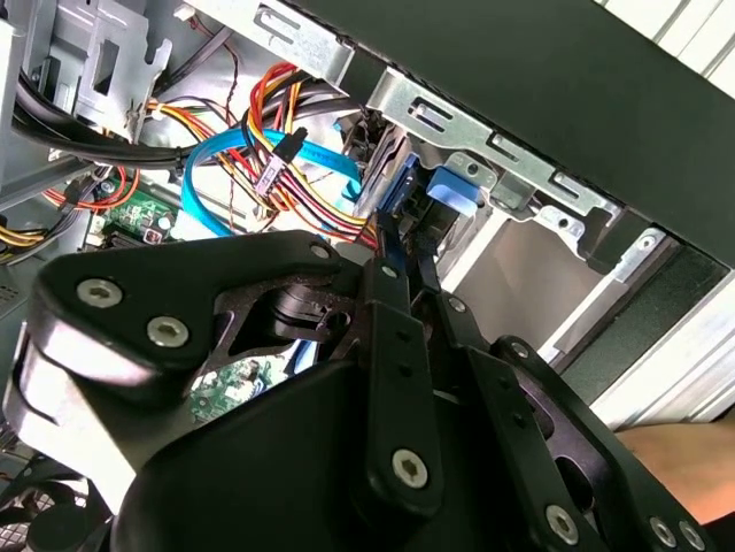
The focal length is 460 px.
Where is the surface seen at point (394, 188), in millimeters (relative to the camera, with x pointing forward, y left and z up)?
(160, -10, 30)

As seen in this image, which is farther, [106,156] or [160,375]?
[106,156]

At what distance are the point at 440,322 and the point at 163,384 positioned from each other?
0.235 ft

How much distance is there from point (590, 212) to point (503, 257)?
0.138 metres

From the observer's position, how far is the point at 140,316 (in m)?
0.068

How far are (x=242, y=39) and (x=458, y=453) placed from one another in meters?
0.273

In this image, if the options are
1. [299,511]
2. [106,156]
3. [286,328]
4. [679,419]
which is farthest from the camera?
[679,419]

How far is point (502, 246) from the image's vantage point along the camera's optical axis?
11.54 inches

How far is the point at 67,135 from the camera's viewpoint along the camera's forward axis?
8.14 inches

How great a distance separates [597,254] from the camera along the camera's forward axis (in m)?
0.144

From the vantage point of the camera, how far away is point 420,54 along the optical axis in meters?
0.117

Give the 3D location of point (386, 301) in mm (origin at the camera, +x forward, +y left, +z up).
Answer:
(105, -5, -6)

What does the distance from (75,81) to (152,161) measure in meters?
0.096

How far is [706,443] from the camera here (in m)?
0.385

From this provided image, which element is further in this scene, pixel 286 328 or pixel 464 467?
pixel 286 328

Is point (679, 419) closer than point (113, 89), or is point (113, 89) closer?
point (113, 89)

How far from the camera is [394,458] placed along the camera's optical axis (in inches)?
2.55

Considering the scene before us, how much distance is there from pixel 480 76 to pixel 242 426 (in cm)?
10.2

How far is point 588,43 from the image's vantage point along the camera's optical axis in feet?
0.373

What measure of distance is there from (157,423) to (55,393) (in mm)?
16

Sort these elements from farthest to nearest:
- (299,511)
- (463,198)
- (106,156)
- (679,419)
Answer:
1. (679,419)
2. (106,156)
3. (463,198)
4. (299,511)

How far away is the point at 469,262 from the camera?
0.539 feet

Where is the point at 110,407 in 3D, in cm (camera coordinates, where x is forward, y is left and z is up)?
(6.6, 3.7, -2.0)
